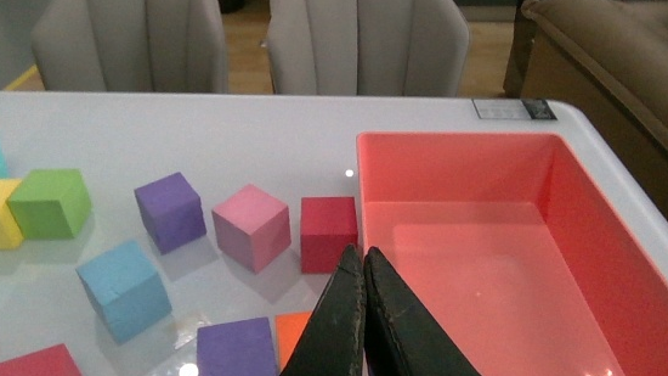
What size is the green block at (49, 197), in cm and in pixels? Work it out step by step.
Actual size ≈ 8.3 cm
Endpoints: (49, 169), (49, 239)
Size in the image = 239 − 169 = 70 px
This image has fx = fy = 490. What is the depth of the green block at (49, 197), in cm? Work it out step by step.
Depth = focal length × actual size ÷ size in the image = 490 × 8.3 ÷ 70 = 58.1 cm
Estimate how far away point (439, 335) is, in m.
0.074
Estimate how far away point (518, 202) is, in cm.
62.8
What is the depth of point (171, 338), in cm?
46.9
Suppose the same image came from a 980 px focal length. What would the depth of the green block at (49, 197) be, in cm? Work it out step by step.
Depth = focal length × actual size ÷ size in the image = 980 × 8.3 ÷ 70 = 116.2 cm
